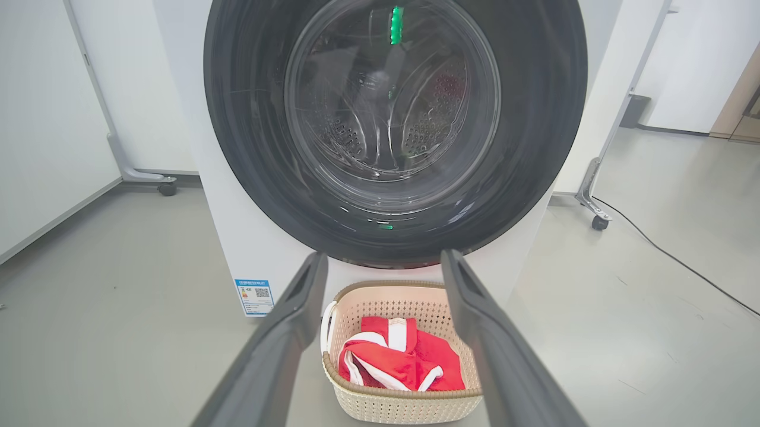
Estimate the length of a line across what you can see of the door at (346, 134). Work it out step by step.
Physical size: about 46.7 cm
Opposite edges: (215, 134), (575, 134)
Size in pixels = 575 - 215 = 360 px
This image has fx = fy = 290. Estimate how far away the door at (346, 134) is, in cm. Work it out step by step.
Distance from the camera = focal length * physical size / size in pixels = 290 * 46.7 / 360 = 37.6 cm
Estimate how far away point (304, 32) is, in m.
0.359
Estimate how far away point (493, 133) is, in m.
0.413
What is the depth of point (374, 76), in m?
0.411
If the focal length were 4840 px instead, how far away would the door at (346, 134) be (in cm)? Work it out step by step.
Distance from the camera = focal length * physical size / size in pixels = 4840 * 46.7 / 360 = 627.9 cm
